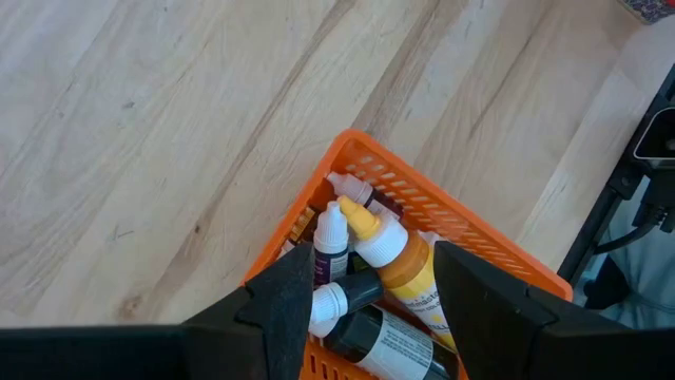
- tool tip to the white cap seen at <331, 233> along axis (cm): 6
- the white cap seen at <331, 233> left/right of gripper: left
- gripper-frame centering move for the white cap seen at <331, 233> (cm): 1 to the left, then 2 down
